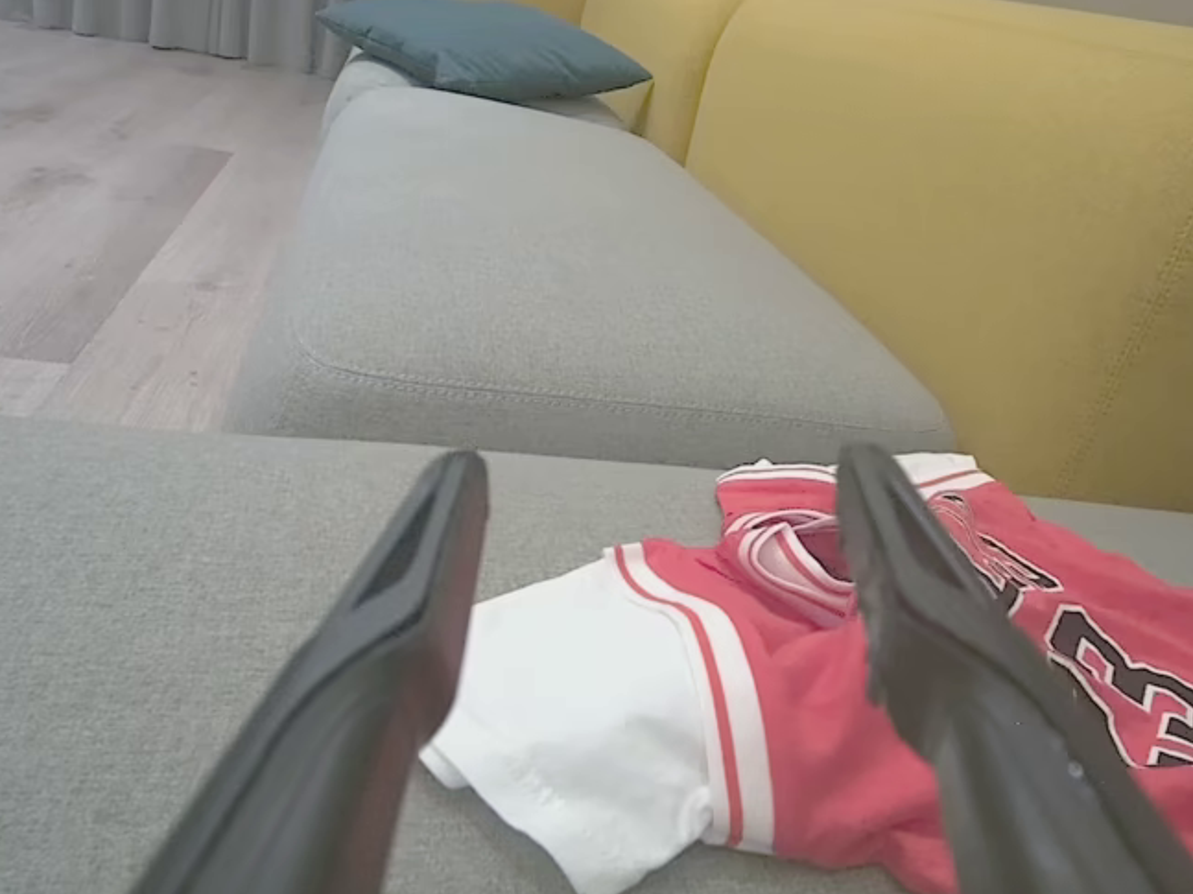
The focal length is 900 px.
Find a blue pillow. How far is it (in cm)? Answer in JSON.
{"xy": [478, 47], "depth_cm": 158.9}
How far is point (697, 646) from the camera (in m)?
0.285
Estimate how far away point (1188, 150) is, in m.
0.640
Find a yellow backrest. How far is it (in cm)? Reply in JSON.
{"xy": [1125, 212], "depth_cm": 66.9}
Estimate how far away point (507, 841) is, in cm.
24.4
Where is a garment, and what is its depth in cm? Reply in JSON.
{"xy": [666, 723], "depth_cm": 25.9}
